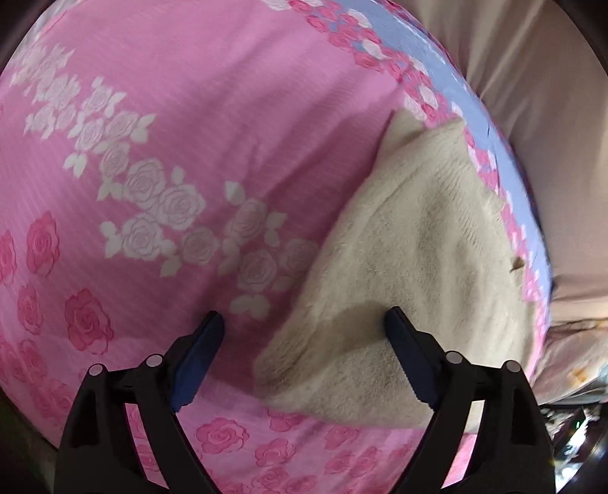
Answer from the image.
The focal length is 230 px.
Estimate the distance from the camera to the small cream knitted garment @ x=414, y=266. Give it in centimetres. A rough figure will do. 14
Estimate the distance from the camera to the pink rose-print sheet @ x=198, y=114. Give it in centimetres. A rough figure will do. 11
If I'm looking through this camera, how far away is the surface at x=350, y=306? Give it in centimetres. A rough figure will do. 12
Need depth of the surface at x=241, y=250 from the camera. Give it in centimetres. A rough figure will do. 12
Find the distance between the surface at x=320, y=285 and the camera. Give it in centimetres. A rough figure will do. 11
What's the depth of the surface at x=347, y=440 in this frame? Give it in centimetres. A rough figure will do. 14
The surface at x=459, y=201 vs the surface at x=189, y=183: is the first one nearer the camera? no
